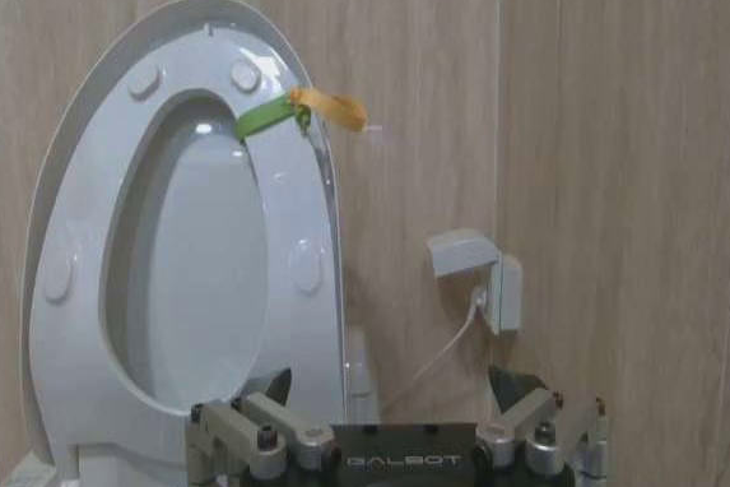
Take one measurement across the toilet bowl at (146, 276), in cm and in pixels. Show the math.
Actual size ~ 38.4 cm
Opposite edges: (24, 283), (339, 266)
Apparent size = sqrt((339 - 24)**2 + (283 - 266)**2) = 315 px
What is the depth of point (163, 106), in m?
0.536
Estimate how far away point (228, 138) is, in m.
0.568
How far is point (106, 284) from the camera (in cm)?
50.6
